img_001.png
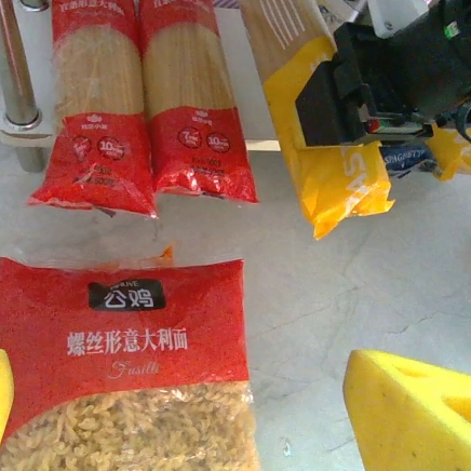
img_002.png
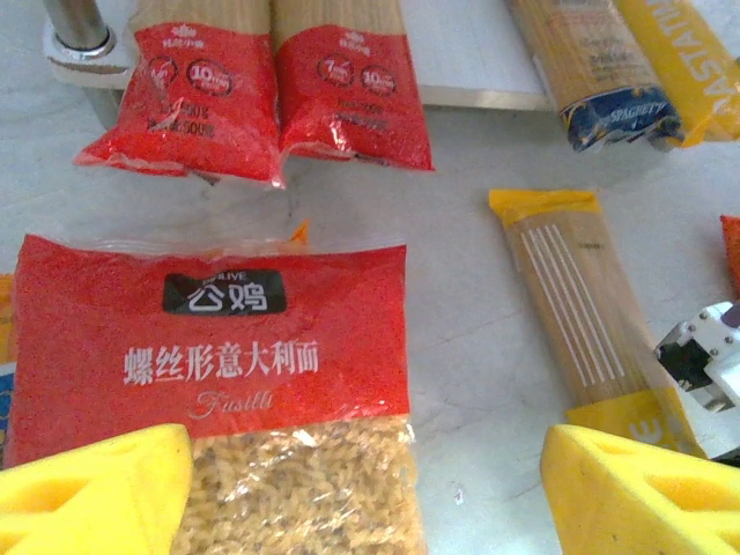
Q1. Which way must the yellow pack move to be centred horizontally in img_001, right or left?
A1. left

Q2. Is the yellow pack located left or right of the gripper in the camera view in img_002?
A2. right

